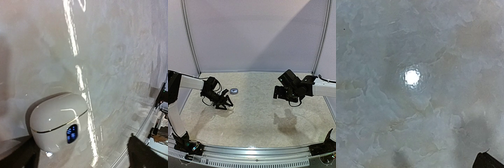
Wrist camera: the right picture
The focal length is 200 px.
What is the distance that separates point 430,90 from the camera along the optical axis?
0.783 feet

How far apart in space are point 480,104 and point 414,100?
3.07 inches

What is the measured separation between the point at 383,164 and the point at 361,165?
0.029 m

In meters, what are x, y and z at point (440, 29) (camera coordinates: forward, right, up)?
(0.245, 0.026, 0.068)

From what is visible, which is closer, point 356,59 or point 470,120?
point 470,120

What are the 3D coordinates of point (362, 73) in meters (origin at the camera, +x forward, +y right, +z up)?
(0.249, -0.074, 0.014)

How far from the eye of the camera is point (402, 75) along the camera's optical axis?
0.798ft

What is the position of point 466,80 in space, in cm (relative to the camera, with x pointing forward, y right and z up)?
(23.6, 5.6, 0.4)

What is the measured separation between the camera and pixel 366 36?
0.830 feet

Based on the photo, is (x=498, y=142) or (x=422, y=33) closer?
(x=498, y=142)

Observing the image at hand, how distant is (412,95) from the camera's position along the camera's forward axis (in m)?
0.240

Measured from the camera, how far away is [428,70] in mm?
241

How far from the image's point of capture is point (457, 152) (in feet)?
0.749

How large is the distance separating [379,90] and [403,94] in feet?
0.101

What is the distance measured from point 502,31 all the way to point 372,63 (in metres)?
0.173

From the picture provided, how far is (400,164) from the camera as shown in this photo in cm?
23.3

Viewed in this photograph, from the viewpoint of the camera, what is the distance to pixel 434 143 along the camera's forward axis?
0.760 feet

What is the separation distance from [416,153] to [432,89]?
80mm

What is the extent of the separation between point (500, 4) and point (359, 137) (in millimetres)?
254

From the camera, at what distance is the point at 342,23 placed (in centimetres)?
25.9
